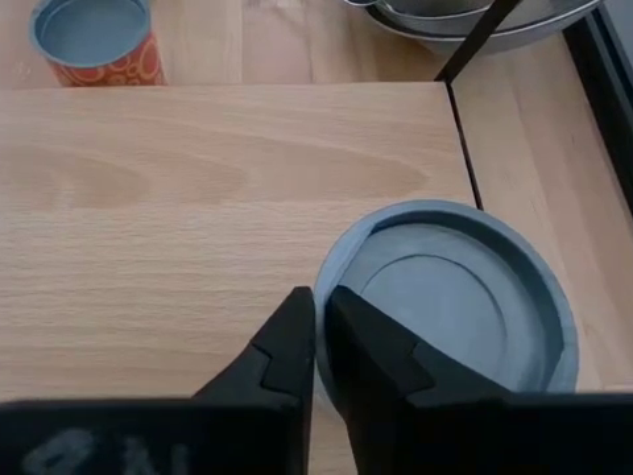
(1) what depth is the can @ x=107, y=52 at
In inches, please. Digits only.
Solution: 8.6
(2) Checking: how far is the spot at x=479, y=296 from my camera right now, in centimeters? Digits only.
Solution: 11.7
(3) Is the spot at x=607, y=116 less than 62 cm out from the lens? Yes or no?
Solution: Yes.
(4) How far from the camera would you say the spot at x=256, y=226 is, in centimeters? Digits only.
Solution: 20.2
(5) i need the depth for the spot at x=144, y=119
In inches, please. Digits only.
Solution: 8.5
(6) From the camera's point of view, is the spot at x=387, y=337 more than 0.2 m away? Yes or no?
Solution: No.
